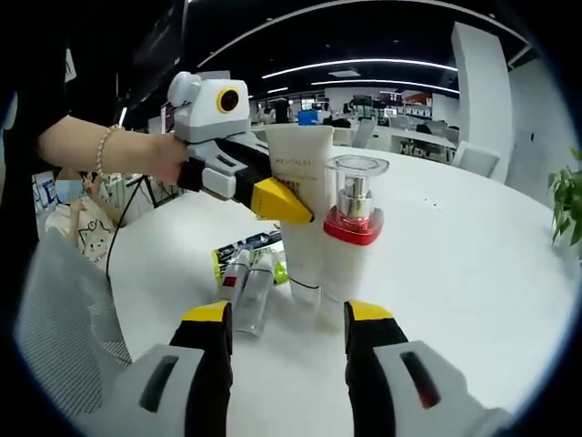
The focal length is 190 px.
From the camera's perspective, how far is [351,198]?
4.57 inches

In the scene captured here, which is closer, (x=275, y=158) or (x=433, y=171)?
(x=275, y=158)

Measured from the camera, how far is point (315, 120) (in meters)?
2.620

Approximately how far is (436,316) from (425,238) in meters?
0.168

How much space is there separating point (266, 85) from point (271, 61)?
1058 mm

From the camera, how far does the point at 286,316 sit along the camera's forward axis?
203 millimetres

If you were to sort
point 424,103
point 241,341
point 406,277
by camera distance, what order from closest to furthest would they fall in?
point 241,341
point 406,277
point 424,103

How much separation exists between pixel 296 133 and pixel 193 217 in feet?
1.330

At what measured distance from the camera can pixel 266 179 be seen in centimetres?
15.0

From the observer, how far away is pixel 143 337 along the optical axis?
16.3 centimetres

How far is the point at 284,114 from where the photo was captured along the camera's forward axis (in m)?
4.141

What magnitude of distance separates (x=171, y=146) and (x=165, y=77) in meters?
0.559

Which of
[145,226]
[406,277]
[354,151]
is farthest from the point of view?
[354,151]

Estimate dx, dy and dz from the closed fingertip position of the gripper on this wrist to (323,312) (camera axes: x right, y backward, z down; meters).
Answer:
(0.025, -0.055, 0.042)

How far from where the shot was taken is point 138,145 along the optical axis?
0.161 metres

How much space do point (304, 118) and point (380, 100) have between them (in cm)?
315.9

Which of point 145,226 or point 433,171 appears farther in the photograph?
point 433,171

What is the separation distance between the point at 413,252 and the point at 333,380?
0.751 ft

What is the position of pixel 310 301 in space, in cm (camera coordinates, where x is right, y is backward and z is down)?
(2.6, -21.1, 9.7)

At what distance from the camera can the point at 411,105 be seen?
4324 millimetres

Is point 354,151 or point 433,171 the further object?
point 354,151

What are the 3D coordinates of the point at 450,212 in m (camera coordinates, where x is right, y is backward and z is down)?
(0.394, -0.345, -0.017)

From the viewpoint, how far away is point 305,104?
17.216ft

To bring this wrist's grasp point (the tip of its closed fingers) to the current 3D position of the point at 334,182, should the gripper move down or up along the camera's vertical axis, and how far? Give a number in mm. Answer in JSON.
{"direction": "up", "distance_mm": 82}

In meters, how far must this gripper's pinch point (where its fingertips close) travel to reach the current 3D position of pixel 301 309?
0.096

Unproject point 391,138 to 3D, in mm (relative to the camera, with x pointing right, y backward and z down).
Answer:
(1235, -1930, -969)

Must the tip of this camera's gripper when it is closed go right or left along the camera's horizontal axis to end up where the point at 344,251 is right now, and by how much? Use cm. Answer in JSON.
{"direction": "right", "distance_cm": 2.6}
